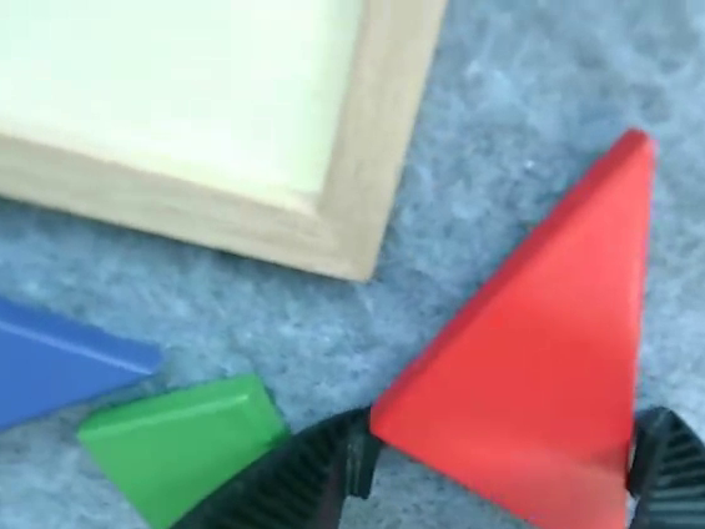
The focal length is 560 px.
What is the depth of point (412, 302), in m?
0.101
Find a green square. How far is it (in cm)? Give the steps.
Pixel: (167, 448)
Opposite edges: (114, 483), (253, 376)
Apparent span = √((253 − 114)² + (483 − 376)²) = 175 px
Actual span ≈ 3.5 cm
Depth = focal length × actual span ÷ apparent span = 560 × 3.5 ÷ 175 = 11.2 cm
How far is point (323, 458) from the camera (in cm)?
9.8
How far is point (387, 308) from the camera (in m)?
0.101
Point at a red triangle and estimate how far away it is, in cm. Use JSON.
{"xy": [517, 402], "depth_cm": 9.9}
